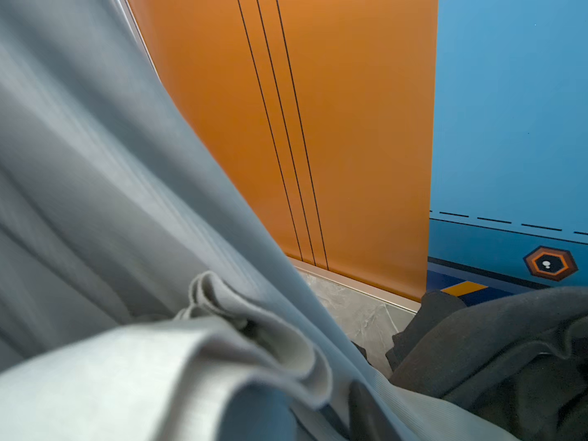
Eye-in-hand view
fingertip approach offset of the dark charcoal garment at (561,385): 8.8 centimeters
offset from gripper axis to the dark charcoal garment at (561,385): 22.4 centimeters right, 11.5 centimeters down
